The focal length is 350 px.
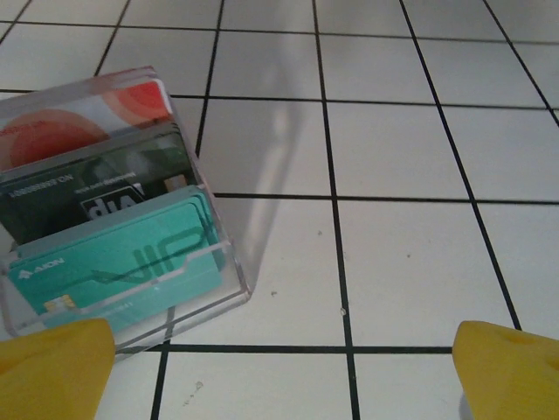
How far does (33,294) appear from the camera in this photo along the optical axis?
0.508 ft

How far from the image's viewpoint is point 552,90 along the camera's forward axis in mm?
313

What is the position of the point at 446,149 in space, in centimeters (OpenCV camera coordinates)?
(13.3, -4.9, 27.0)

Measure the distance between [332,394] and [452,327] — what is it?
0.080 metres

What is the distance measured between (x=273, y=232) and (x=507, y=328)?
153 mm

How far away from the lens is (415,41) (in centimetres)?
34.8

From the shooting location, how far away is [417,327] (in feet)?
0.642

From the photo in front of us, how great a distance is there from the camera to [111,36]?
1.091 feet

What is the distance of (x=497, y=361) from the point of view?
0.077 meters

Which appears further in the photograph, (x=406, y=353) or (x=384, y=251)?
(x=384, y=251)

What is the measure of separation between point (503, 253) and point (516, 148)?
0.103 m

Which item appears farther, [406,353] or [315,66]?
[315,66]

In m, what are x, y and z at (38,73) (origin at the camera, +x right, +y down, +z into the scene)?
(-0.209, -0.121, 0.299)

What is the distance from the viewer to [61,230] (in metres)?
0.173

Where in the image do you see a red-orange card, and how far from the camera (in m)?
(87, 118), 0.171 m

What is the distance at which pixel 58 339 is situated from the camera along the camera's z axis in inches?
3.05

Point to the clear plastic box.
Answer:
(113, 219)

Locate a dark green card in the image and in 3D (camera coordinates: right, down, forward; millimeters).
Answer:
[87,188], at (-94, -12, 170)

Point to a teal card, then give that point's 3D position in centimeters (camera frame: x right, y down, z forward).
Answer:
[122, 258], at (-7.5, 2.2, 16.6)

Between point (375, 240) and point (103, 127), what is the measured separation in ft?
0.564

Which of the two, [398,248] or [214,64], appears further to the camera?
[214,64]
